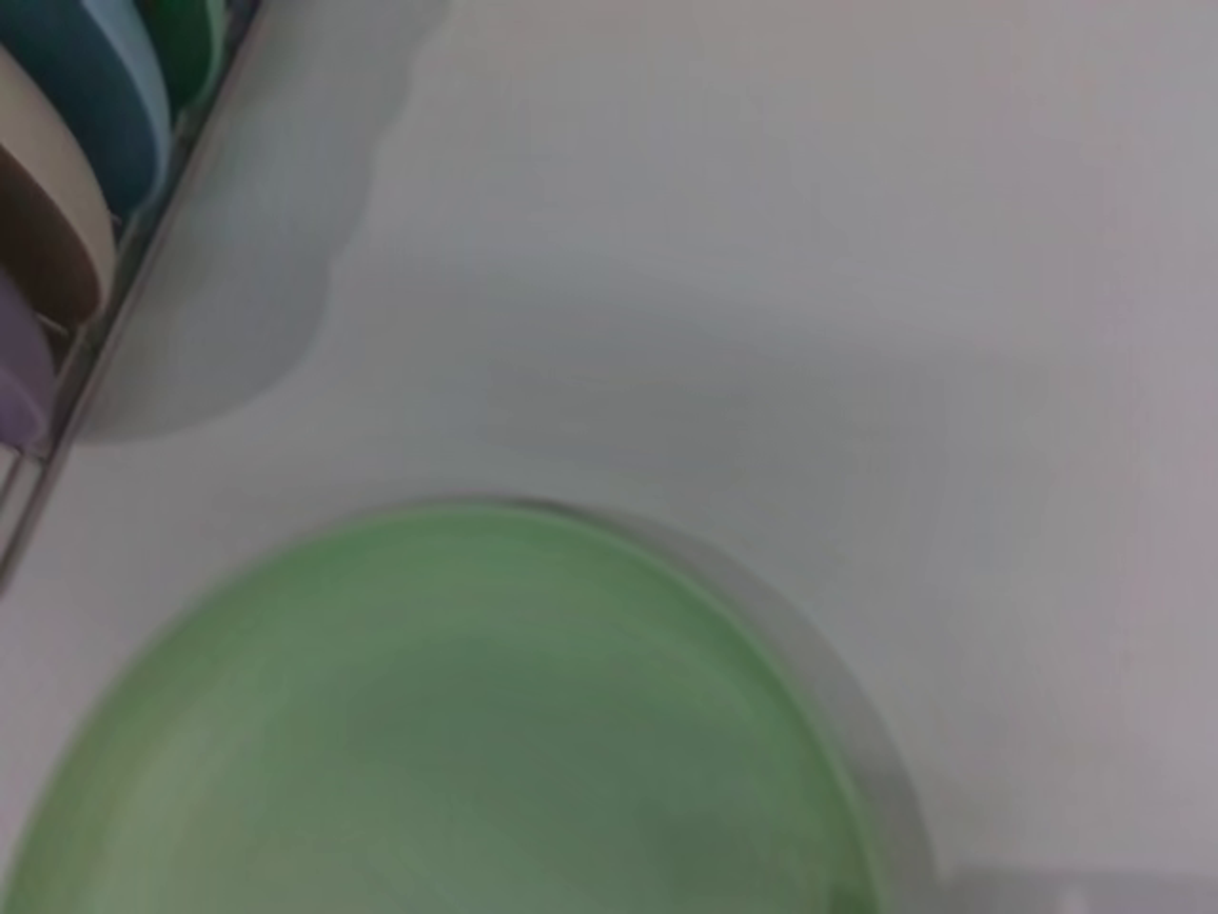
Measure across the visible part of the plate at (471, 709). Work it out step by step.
Physical size ≈ 17.4 cm
Edge pixels: (101, 709), (804, 709)
Size in pixels = 804 - 101 = 703 px
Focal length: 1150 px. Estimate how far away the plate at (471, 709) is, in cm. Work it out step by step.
Depth = focal length × physical size / size in pixels = 1150 × 17.4 / 703 = 28.5 cm
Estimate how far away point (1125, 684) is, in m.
0.236
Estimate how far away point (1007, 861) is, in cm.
23.1
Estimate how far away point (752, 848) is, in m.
0.242
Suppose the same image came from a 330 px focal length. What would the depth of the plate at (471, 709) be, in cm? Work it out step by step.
Depth = focal length × physical size / size in pixels = 330 × 17.4 / 703 = 8.2 cm
